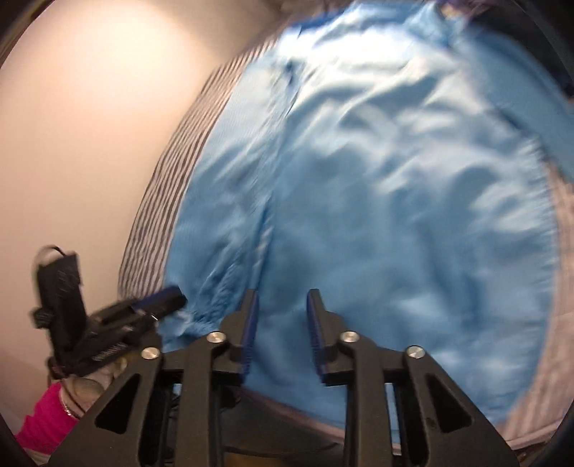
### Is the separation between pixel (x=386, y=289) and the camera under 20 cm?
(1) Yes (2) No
(1)

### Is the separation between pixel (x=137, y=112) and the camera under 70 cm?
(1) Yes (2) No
(1)

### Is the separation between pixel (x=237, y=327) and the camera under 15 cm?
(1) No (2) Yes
(2)

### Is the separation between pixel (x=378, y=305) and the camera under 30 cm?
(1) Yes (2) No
(1)

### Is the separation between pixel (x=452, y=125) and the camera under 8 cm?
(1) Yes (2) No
(2)

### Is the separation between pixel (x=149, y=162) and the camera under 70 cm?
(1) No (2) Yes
(2)

